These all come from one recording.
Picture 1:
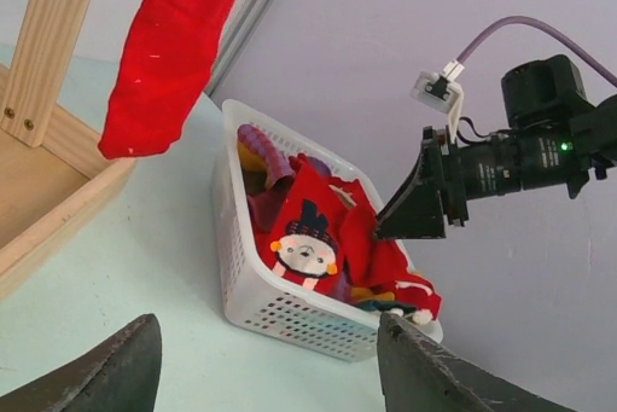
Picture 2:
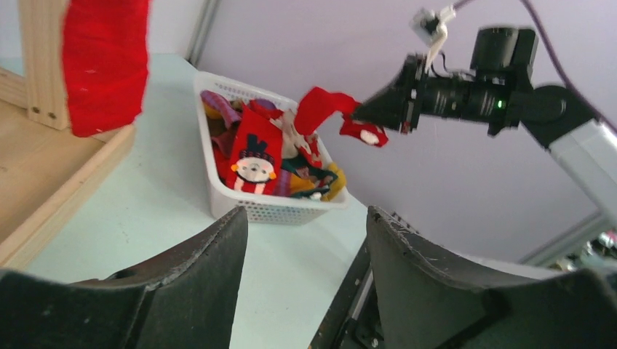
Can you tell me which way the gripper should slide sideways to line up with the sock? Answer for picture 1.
left
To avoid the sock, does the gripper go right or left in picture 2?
right
